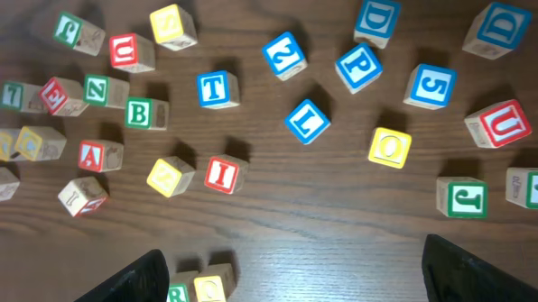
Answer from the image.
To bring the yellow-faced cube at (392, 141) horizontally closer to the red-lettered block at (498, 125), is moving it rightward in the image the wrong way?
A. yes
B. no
B
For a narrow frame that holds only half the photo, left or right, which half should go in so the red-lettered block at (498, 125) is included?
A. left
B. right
B
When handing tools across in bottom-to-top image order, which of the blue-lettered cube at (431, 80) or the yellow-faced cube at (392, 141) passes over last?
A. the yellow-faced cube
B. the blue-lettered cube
B
